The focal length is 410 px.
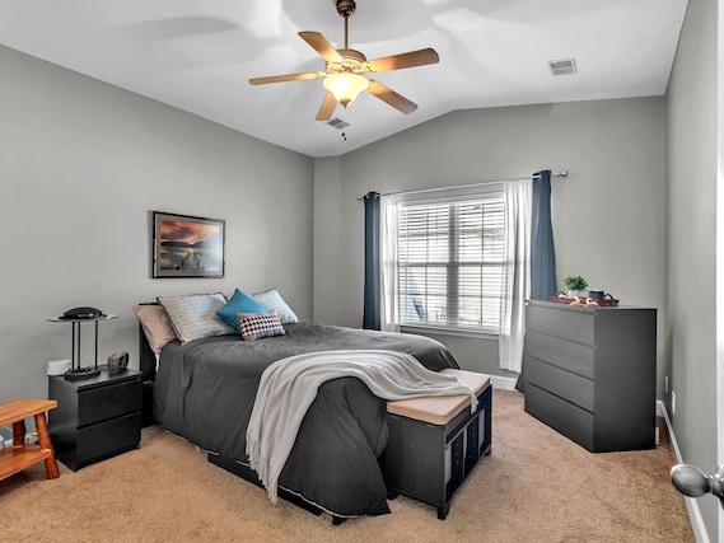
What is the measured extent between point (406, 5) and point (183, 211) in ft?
8.40

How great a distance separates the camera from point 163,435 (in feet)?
10.1

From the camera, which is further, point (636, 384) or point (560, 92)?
point (560, 92)

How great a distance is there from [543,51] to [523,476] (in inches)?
114

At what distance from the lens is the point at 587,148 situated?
3.86 metres

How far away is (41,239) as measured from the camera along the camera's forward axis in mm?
2837

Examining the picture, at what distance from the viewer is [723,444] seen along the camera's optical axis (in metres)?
0.71

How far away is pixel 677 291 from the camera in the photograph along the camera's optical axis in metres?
2.88

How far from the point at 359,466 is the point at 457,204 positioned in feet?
10.5

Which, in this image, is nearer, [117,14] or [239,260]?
[117,14]

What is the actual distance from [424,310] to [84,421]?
3.38 m

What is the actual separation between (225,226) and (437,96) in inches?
96.8

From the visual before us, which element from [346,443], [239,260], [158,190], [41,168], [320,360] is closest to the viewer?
[346,443]

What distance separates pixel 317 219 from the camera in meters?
5.43

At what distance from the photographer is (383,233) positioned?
4944mm

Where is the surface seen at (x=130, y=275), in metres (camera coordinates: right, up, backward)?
(-1.95, -0.03, -3.39)

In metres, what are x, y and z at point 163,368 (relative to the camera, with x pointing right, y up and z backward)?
(-1.49, -0.73, -3.04)

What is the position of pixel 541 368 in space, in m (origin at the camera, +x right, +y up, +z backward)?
(1.46, -0.79, -3.43)

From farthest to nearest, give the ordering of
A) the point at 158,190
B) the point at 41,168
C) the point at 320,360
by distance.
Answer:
the point at 158,190 → the point at 41,168 → the point at 320,360

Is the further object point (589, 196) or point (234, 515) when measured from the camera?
point (589, 196)

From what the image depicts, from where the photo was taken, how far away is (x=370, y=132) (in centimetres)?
476

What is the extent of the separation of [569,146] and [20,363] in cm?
480

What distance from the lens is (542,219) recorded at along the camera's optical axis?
396cm
